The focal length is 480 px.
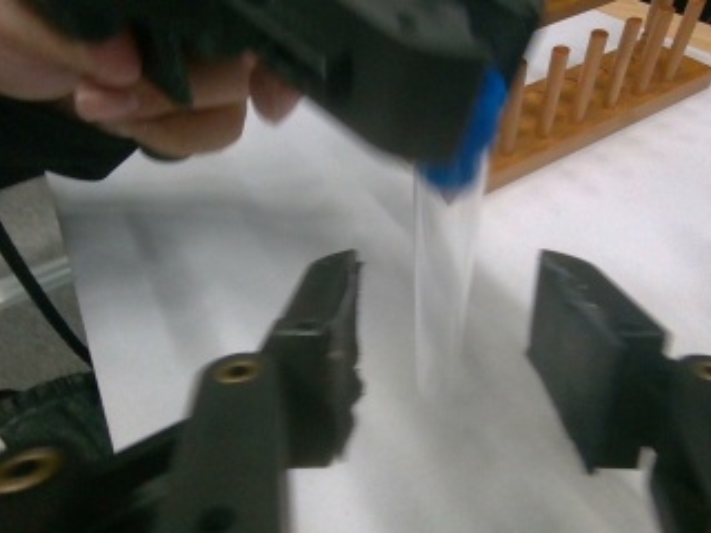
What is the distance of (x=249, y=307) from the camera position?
0.850 ft

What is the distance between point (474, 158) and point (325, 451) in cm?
5.6

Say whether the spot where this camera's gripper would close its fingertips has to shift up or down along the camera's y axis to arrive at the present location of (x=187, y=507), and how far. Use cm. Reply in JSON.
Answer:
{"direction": "down", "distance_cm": 1.8}

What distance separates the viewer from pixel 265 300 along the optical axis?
261mm

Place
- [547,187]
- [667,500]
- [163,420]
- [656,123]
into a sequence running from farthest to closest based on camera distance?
[656,123], [547,187], [163,420], [667,500]

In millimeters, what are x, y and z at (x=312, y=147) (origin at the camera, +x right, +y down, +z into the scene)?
(-30, -85, 350)

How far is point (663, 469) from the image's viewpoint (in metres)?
0.066

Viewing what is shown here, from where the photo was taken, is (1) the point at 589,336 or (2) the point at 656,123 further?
(2) the point at 656,123

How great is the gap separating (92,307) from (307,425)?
23.4cm

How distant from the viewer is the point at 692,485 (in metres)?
0.059

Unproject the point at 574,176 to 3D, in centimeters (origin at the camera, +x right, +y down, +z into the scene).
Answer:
(14.0, -5.8, 29.7)

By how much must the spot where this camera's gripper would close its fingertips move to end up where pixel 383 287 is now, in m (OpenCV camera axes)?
(-0.004, 0.005, 0.146)

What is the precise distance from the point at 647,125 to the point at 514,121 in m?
0.123

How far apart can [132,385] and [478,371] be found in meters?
0.162

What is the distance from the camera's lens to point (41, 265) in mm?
1273

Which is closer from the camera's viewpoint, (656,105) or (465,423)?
(465,423)

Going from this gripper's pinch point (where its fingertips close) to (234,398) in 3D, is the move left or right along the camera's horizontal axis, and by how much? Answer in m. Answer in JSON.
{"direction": "left", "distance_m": 0.035}

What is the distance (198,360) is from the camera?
0.241 m

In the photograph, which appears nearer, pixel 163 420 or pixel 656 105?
pixel 163 420

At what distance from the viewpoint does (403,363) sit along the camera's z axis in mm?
225

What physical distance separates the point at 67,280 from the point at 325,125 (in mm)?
1079

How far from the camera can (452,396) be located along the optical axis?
21.0cm

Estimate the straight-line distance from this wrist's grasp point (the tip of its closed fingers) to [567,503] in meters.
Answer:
0.121

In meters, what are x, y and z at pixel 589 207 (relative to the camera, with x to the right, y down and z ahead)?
(0.140, -0.035, 0.277)

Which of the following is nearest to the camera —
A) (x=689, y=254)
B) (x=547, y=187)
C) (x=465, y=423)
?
(x=465, y=423)

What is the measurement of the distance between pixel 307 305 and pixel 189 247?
0.751 feet

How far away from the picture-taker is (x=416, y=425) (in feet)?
0.669
